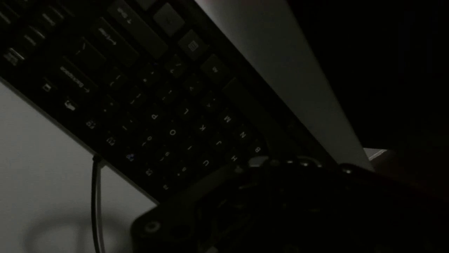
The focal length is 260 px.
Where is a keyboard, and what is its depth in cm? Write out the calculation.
Position in the image: (127, 67)
Edge pixels: (104, 157), (212, 21)
Span in the image = √((212 - 104)² + (157 - 21)²) = 174 px
Actual span ≈ 13.4 cm
Depth = focal length × actual span / span in the image = 260 × 13.4 / 174 = 20.0 cm
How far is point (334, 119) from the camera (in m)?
0.238
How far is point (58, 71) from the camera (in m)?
0.182
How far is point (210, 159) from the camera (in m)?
0.217
